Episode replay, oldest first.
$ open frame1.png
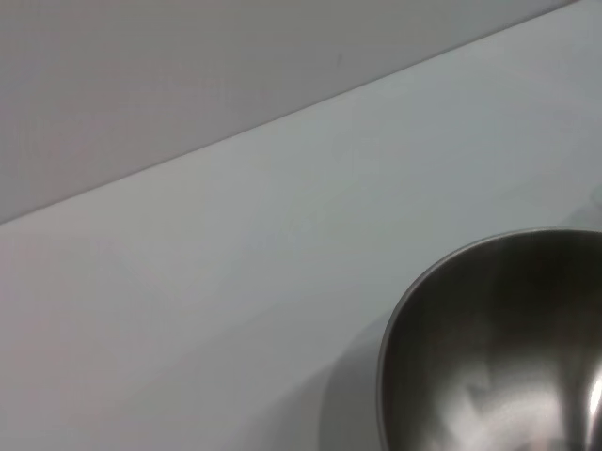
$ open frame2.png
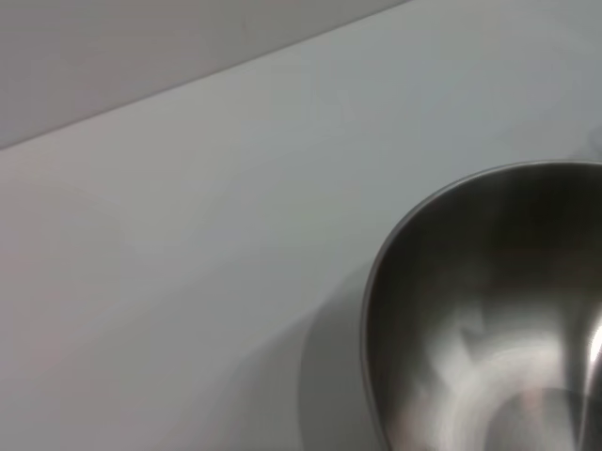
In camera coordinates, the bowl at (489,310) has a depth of 29.3 centimetres.
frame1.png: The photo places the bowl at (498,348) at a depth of 31.6 centimetres.
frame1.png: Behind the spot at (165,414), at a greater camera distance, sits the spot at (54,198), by 13.1 centimetres.
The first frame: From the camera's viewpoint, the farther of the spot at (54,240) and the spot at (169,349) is the spot at (54,240).
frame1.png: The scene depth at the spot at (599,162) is 49.6 centimetres.
